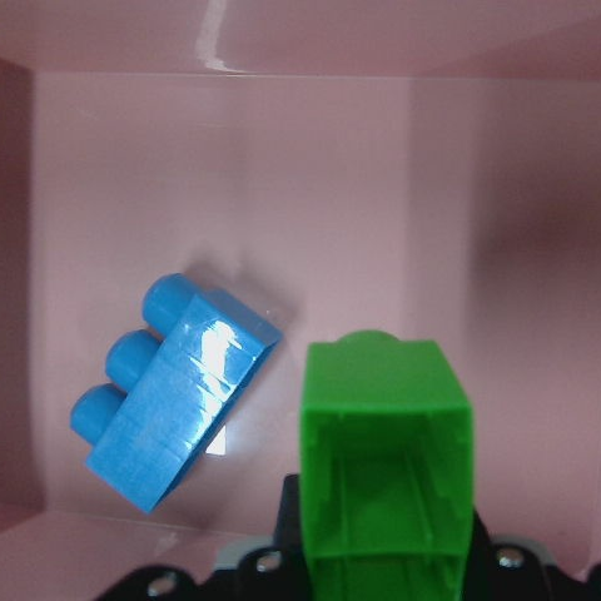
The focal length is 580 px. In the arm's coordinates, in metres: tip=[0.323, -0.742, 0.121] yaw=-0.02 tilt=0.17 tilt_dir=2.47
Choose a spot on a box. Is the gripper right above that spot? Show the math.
Box: pixel (486, 180)
Spot straight below the gripper: (372, 510)
Offset right in the image ~ 0.046 m
Offset up in the image ~ 0.108 m
Image right, in the arm's axes = (cos(yaw), sin(yaw)) = (cos(-0.02), sin(-0.02)) = (1.000, -0.020)
Image up, in the arm's axes = (-sin(yaw), cos(yaw)) = (0.020, 1.000)
Move = offset right * image right + offset up * image up = 0.046 * (1.000, -0.020) + 0.108 * (0.020, 1.000) = (0.048, 0.107) m
Target = tip + move = (0.323, -0.742) + (0.048, 0.107) = (0.371, -0.635) m
Distance to move = sqrt(0.048**2 + 0.107**2) = 0.117 m
Lined up (within 0.02 m)? 0.117 >= 0.02, so no
